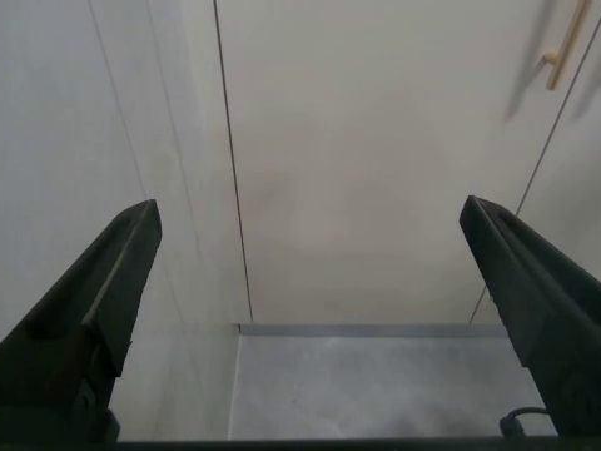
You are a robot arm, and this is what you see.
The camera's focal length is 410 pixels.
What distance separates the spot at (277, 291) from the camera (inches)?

25.9 inches

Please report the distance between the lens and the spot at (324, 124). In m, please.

0.473 meters

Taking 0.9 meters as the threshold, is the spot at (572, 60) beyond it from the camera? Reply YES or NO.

NO

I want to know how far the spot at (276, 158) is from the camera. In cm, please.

49.6 centimeters

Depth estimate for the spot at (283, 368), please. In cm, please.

76.2 centimeters

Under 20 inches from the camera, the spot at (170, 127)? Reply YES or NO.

YES

